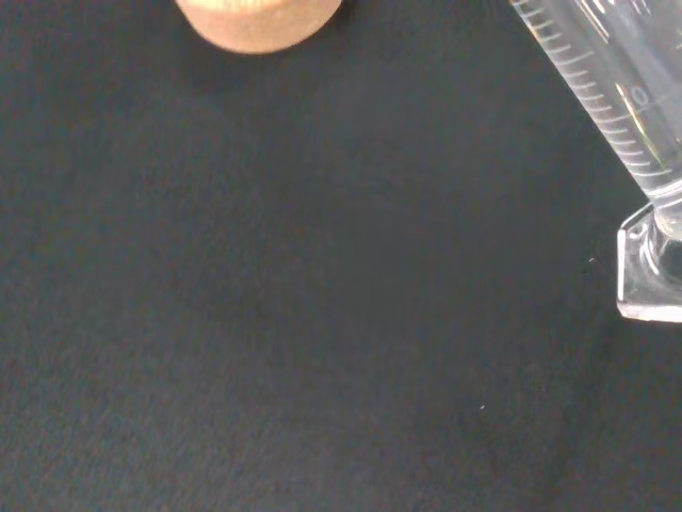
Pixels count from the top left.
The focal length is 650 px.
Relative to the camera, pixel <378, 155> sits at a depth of 26.4 cm.
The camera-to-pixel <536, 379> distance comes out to 23.2 cm.
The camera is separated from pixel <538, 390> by 23.1 cm.
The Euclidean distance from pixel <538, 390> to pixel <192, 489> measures 13.0 cm.
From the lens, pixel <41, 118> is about 29.3 cm away.
